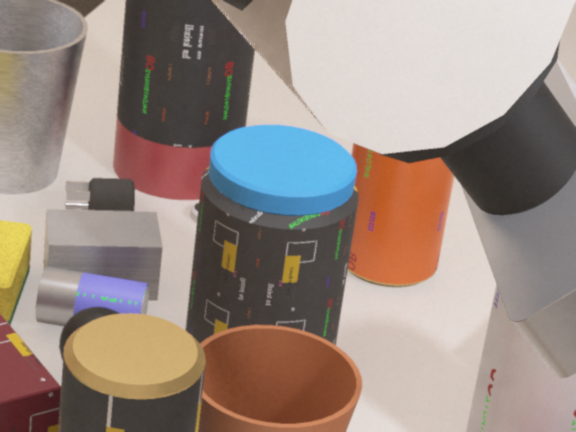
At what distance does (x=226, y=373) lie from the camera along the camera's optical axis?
0.941 m

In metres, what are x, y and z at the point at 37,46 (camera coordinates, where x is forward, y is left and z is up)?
(1.207, 0.168, 0.114)

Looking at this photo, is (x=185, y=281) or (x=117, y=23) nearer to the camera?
(x=185, y=281)

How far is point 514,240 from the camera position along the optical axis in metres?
0.669

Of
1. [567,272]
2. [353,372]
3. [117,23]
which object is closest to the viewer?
[567,272]

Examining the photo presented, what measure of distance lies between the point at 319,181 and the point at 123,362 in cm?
20.0

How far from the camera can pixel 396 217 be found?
111.0cm

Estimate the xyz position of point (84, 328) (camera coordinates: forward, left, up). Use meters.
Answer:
(0.844, 0.096, -0.053)

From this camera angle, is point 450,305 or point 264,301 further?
point 450,305

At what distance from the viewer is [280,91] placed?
1.366 m

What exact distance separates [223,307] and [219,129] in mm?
212

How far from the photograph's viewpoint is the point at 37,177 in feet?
3.890

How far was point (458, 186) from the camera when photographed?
1.267 m

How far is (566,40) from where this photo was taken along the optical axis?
151.3 cm

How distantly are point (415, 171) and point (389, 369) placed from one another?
0.123 m

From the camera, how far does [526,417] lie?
0.939 m

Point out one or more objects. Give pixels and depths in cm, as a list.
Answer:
- jar (273, 232): 97.2 cm
- battery (85, 293): 104.0 cm

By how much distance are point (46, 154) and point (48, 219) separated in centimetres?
9.9
